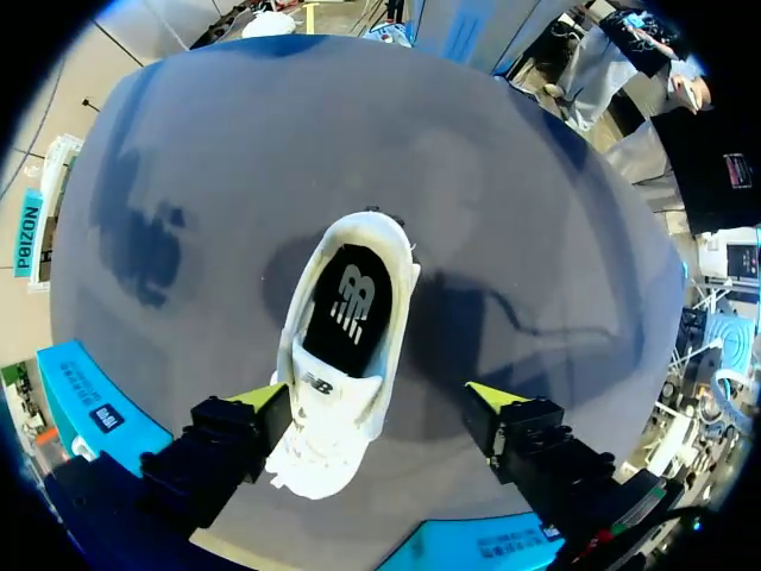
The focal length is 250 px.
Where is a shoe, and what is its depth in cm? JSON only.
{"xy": [339, 394], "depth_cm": 13.8}
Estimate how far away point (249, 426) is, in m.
0.06
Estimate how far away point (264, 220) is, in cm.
23.1
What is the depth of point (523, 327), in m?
0.25
